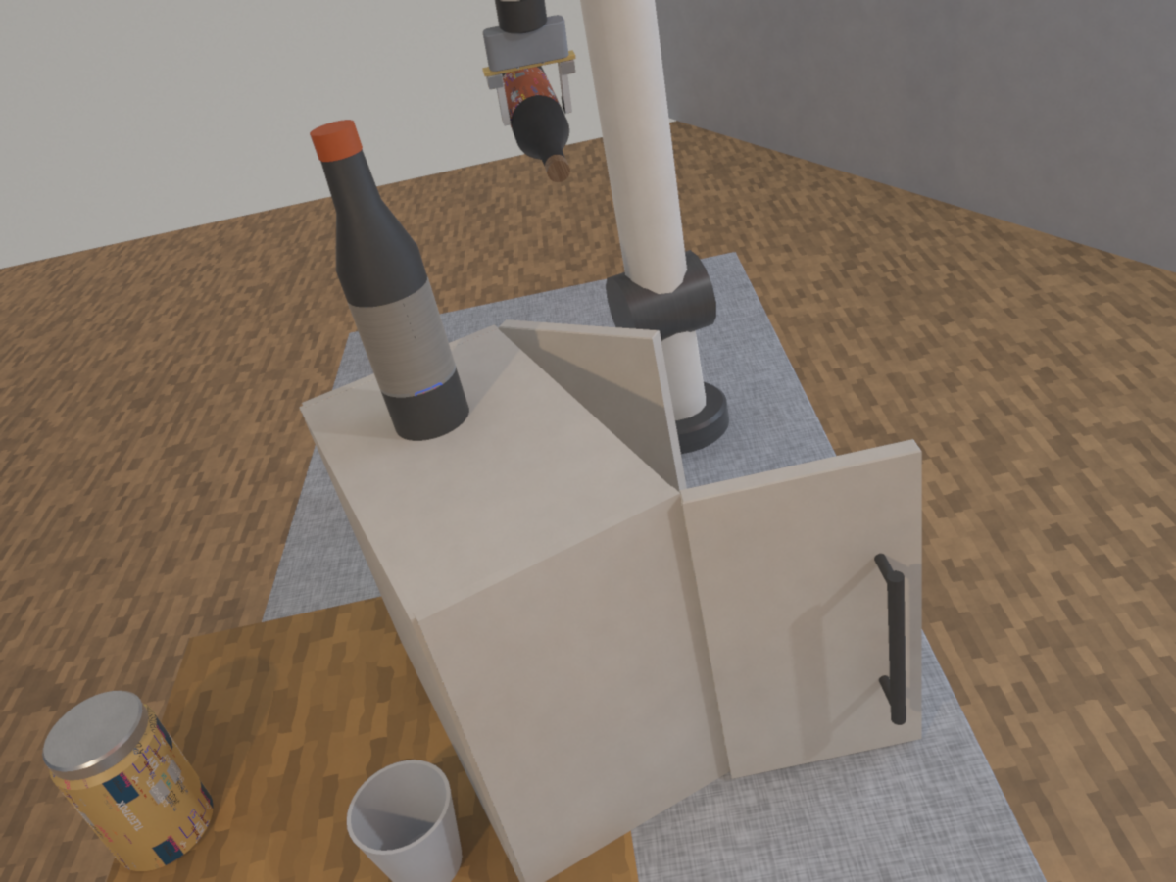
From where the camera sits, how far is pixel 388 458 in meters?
0.720

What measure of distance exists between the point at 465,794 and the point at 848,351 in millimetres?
2330

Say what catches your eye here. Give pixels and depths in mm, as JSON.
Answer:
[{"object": "cup", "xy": [404, 819], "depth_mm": 770}]

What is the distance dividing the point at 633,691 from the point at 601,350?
0.294 metres

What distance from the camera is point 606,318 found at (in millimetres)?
1472

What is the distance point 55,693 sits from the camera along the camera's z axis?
232.7cm

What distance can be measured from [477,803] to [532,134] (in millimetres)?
854

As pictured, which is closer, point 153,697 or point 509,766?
point 509,766

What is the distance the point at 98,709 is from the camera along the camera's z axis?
77.9cm

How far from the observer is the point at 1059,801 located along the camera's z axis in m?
1.612

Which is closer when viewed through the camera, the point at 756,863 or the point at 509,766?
the point at 509,766

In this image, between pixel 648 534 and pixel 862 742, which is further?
pixel 862 742

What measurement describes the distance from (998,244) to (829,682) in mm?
2935

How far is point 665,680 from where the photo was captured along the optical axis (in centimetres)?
69.1

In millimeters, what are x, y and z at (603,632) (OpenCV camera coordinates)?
(10, 128, 640)

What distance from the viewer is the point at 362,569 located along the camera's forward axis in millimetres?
1084

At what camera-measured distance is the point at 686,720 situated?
0.722 meters

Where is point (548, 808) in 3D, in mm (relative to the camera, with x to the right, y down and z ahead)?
(-29, 265, 694)
